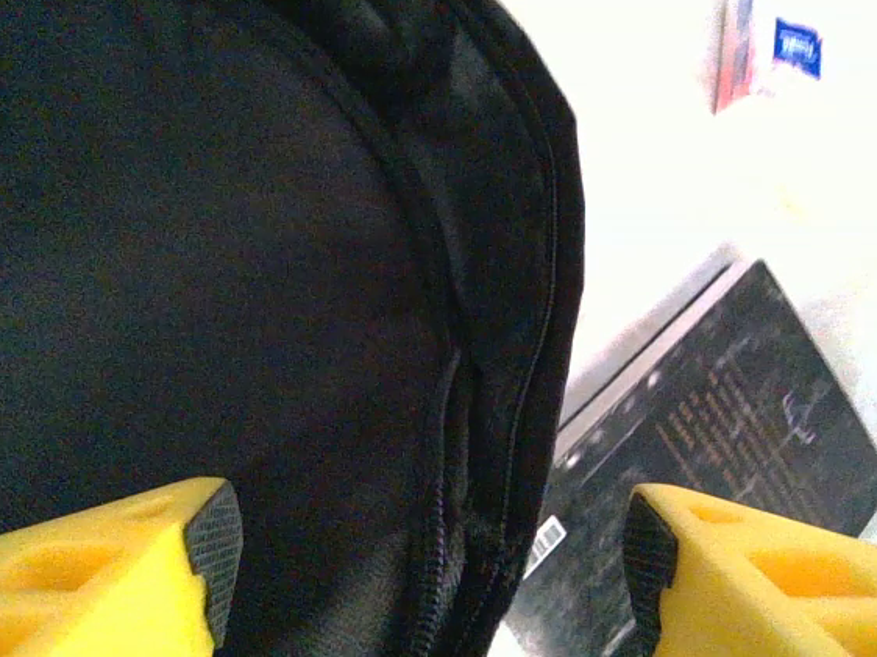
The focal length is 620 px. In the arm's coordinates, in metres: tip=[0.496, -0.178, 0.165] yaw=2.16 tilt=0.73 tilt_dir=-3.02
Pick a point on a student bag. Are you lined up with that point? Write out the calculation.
Student bag: pixel (172, 220)
Spot straight below the gripper: (309, 458)
Gap right in the image: about -0.042 m
Gap up in the image: about 0.068 m
Image right, in the arm's axes = (cos(yaw), sin(yaw)) = (cos(2.16), sin(2.16)) = (-0.556, 0.831)
Image up, in the arm's axes = (-sin(yaw), cos(yaw)) = (-0.831, -0.556)
Move = gap right * image right + gap up * image up = -0.042 * (-0.556, 0.831) + 0.068 * (-0.831, -0.556) = (-0.033, -0.073) m
New position = tip + move = (0.496, -0.178) + (-0.033, -0.073) = (0.463, -0.251) m
Length of the move = sqrt((-0.033)^2 + (-0.073)^2) = 0.080 m
Lined up (within 0.02 m)? 0.080 >= 0.02, so no
